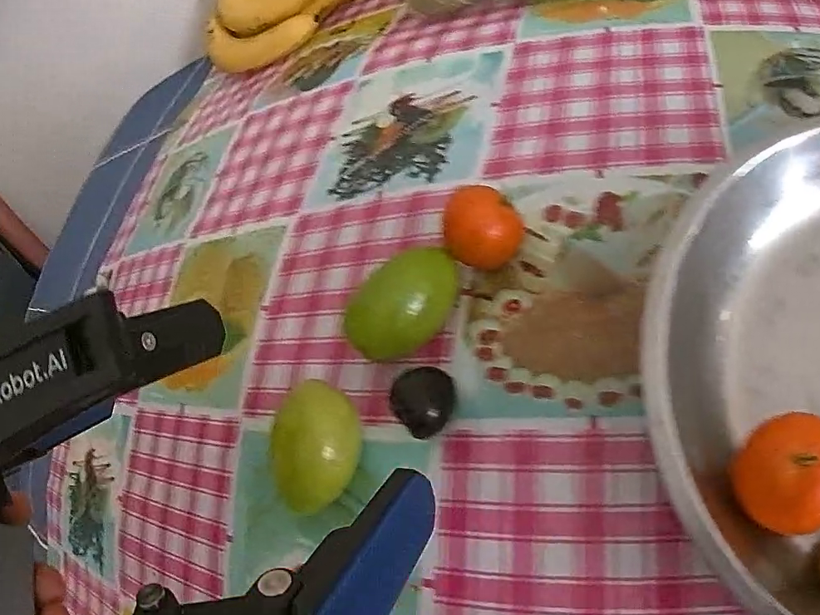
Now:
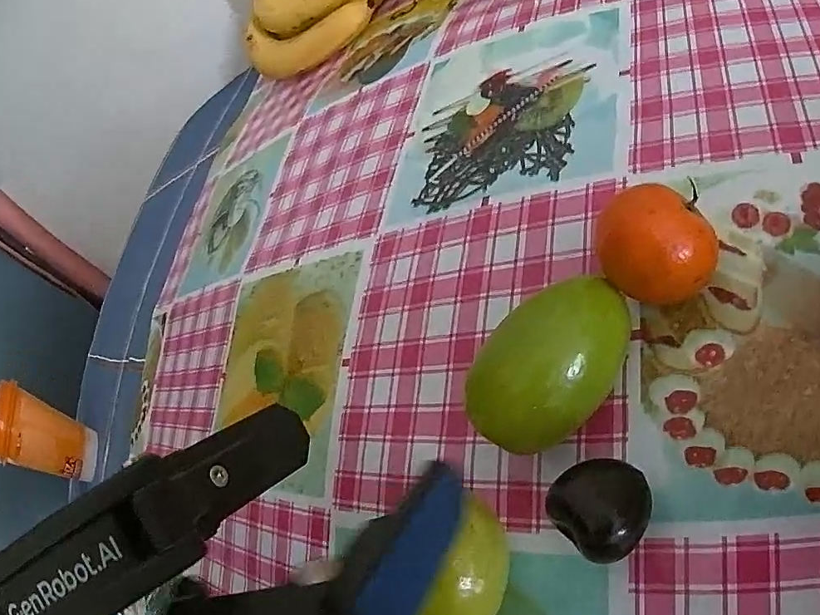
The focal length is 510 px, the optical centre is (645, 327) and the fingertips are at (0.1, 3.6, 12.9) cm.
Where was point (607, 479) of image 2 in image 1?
[426, 378]
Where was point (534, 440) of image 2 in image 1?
[385, 350]
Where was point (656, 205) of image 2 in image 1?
[477, 199]
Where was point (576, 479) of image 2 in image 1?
[407, 378]
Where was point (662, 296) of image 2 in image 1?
[478, 262]
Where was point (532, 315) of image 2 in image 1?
[392, 270]
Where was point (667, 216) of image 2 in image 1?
[484, 206]
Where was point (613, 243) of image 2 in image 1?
[448, 224]
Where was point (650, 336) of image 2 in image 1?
[474, 292]
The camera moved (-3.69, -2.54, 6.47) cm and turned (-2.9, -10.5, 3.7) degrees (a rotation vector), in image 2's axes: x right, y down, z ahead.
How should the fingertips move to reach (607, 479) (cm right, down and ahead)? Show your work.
Same point in image 1: (426, 378)
Lens distortion: small
With the camera's turn undone = (426, 378) rotated by (2.9, 10.5, -3.7) degrees = (533, 360)
Shift in y = 360 - 479 = -119 px
Pixels from centre = 360 - 327 = 33 px
Depth = (focal length * move down - pixels from centre * move ahead) / shift = (510 * (-2.54) - 33 * 6.47) / (-119) = (-1295.4 - 213.51) / (-119) = -1508.91 / (-119) = 12.7 cm
Right of the camera = (x - centre x) * depth / focal length = (607 - 645) * 12.7 / 510 = -0.9 cm
Down from the camera = (y - centre y) * depth / focal length = (479 - 327) * 12.7 / 510 = 3.8 cm
Offset = (right, down, depth) - fingertips = (-0.9, 3.8, 12.7) - (0.1, 3.6, 12.9) = (-1.0, 0.2, -0.2) cm
Between the fingers? yes
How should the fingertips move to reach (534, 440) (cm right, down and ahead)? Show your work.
Same point in image 1: (385, 350)
Lens distortion: significant, but it mostly cancels in the depth
With the camera's turn undone = (385, 350) rotated by (2.9, 10.5, -3.7) degrees = (495, 336)
Shift in y = 336 - 440 = -104 px
Pixels from centre = 336 - 327 = 9 px
Depth = (focal length * move down - pixels from centre * move ahead) / shift = (510 * (-2.54) - 9 * 6.47) / (-104) = (-1295.4 - 58.23) / (-104) = -1353.63 / (-104) = 13.0 cm
Right of the camera = (x - centre x) * depth / focal length = (534 - 645) * 13.0 / 510 = -2.8 cm
Down from the camera = (y - centre y) * depth / focal length = (440 - 327) * 13.0 / 510 = 2.9 cm
Offset = (right, down, depth) - fingertips = (-2.8, 2.9, 13.0) - (0.1, 3.6, 12.9) = (-2.9, -0.7, 0.1) cm
Between the fingers? maybe
